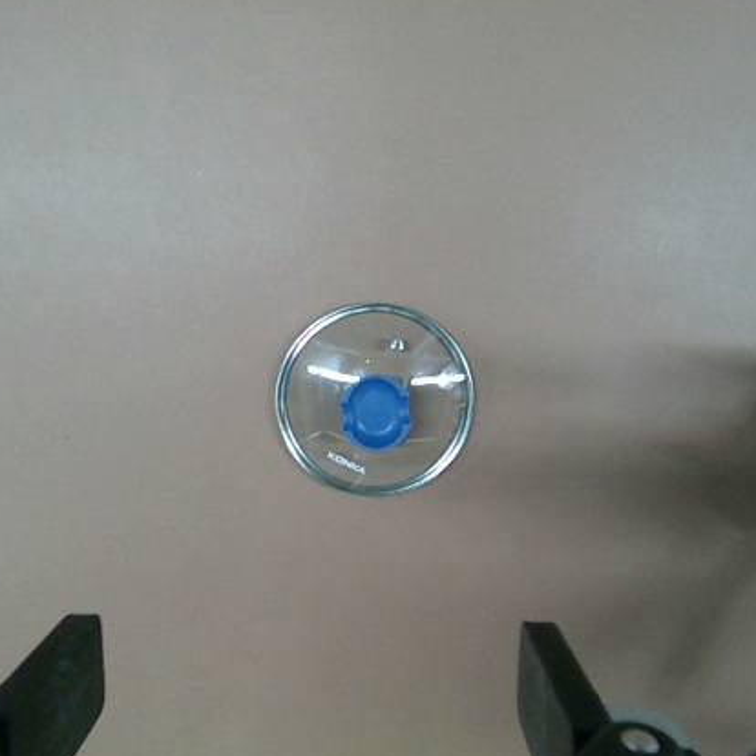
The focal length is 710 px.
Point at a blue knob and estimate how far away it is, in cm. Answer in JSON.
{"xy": [377, 404], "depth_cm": 56.3}
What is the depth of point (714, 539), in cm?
64.8
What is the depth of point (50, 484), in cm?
63.5
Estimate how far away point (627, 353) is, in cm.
62.0
